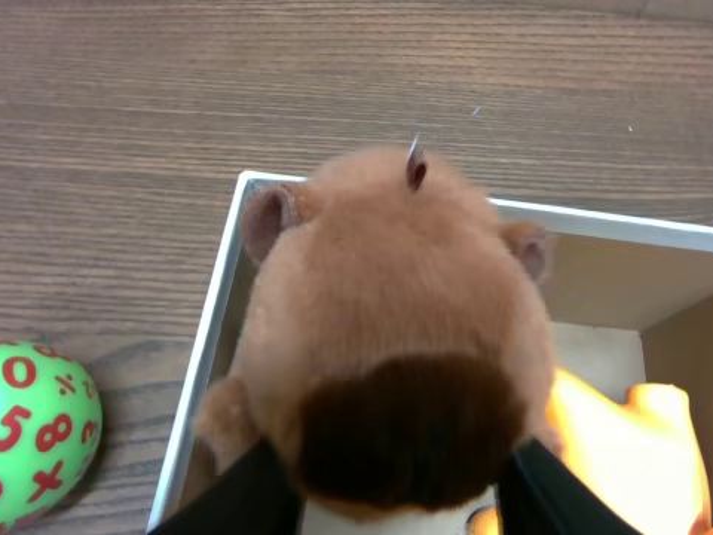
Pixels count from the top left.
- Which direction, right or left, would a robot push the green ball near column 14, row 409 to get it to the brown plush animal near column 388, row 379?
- right
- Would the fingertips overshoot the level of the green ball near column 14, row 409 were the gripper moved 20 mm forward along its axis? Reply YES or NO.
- NO
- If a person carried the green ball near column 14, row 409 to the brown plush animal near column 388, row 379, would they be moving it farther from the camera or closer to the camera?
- closer
